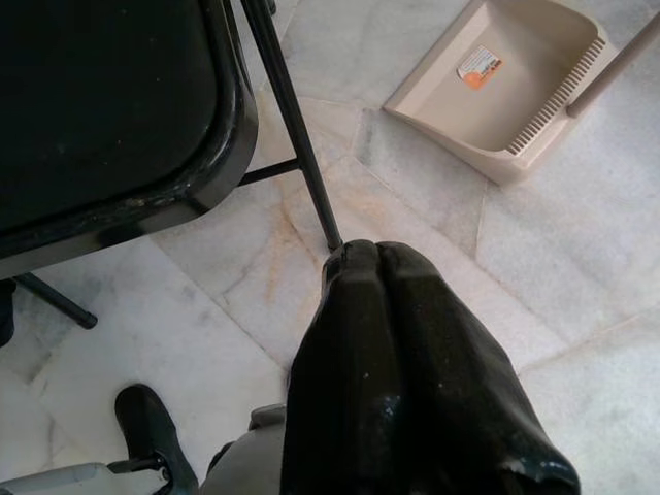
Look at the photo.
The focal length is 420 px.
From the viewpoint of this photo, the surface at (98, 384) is 64 centimetres away.
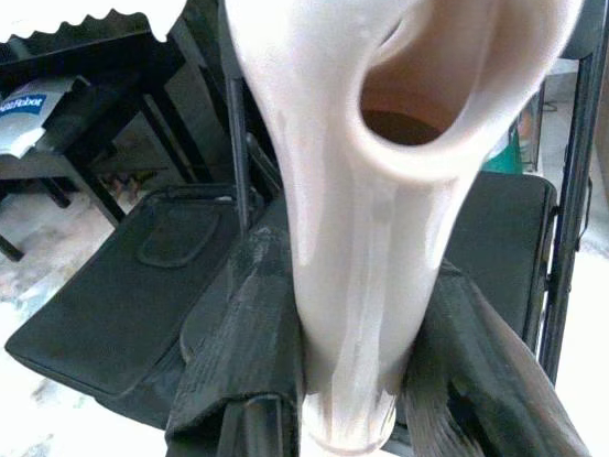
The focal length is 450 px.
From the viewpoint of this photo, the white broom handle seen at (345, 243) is 6 centimetres away.
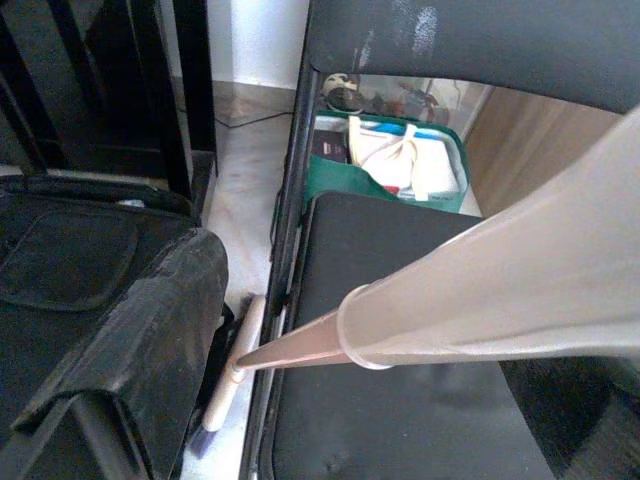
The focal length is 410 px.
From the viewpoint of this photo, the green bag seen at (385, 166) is 82 centimetres away.
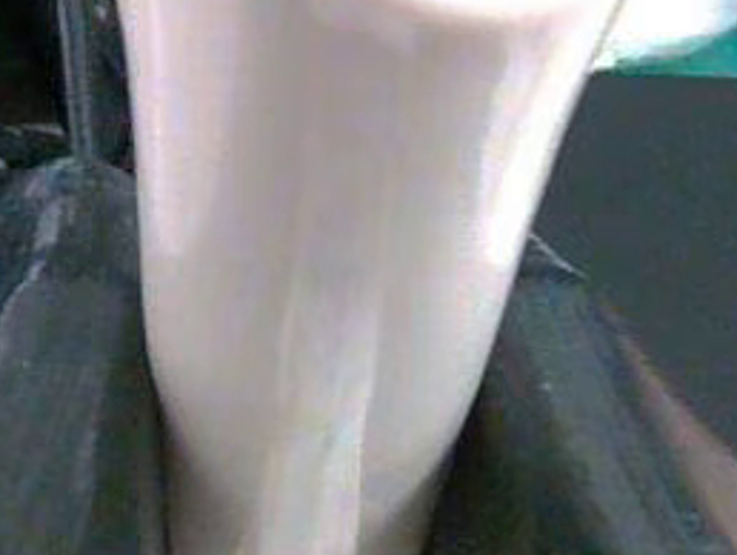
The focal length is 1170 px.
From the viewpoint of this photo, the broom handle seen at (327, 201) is 6 centimetres away.
